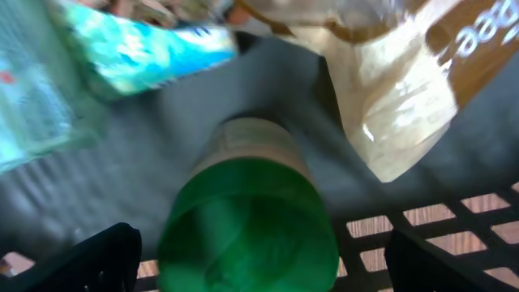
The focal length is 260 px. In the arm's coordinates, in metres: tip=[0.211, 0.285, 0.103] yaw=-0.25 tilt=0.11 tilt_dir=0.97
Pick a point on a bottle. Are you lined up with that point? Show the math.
Bottle: pixel (247, 236)
Spot straight below the gripper: (258, 239)
Offset right in the image ≈ -0.004 m
Offset up in the image ≈ 0.011 m
Image right, in the arm's axes = (cos(yaw), sin(yaw)) = (cos(-0.25), sin(-0.25)) = (0.969, -0.247)
Image up, in the arm's axes = (-sin(yaw), cos(yaw)) = (0.247, 0.969)
Move = offset right * image right + offset up * image up = -0.004 * (0.969, -0.247) + 0.011 * (0.247, 0.969) = (-0.001, 0.012) m
Target = tip + move = (0.211, 0.285) + (-0.001, 0.012) = (0.210, 0.297) m
Distance to move = sqrt((-0.001)^2 + 0.012^2) = 0.012 m
Lined up (within 0.02 m)? 0.012 < 0.02, so yes
